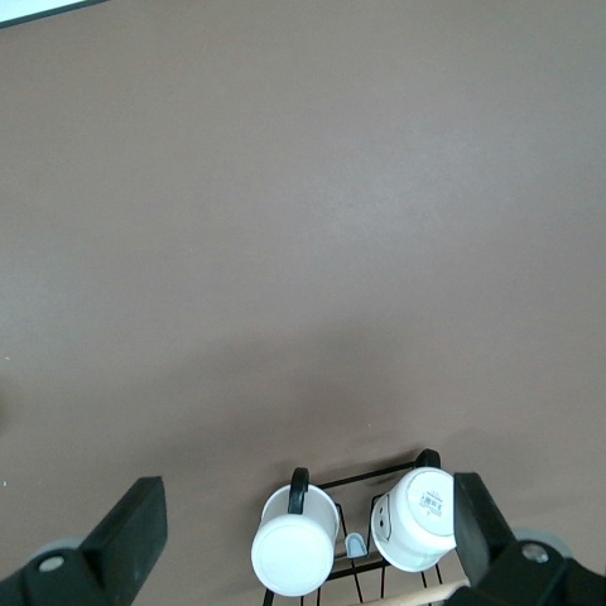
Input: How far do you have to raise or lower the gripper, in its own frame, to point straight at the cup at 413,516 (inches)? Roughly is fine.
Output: 8 in down
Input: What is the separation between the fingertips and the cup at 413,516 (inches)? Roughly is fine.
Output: 16 in
